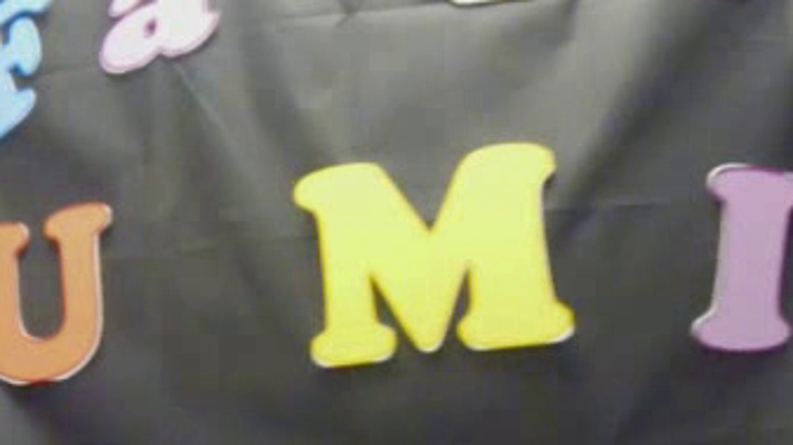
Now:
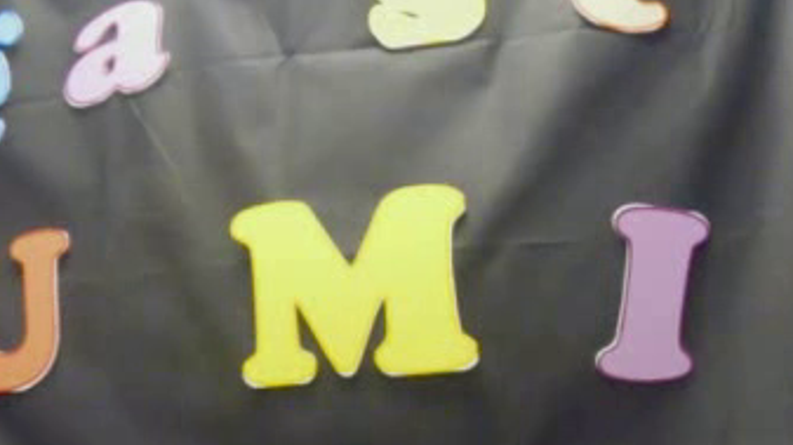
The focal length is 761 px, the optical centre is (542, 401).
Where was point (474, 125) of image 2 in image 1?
[554, 83]
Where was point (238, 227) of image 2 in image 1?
[303, 192]
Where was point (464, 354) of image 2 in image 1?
[557, 324]
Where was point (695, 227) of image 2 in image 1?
[792, 188]
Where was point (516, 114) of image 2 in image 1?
[599, 71]
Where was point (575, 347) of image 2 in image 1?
[670, 316]
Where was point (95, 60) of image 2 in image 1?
[133, 23]
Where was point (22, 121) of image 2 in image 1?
[54, 90]
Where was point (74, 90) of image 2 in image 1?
[111, 56]
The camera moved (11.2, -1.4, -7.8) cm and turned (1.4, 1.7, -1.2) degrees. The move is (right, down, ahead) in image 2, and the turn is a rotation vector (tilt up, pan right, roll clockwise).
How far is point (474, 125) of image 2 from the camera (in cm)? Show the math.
Match in image 1: (554, 83)
Lens distortion: too large to triangulate
Depth by eye ≈ 114.1 cm
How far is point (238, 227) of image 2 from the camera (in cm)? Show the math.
Match in image 1: (303, 192)
Lens distortion: too large to triangulate
Depth by eye ≈ 113.9 cm
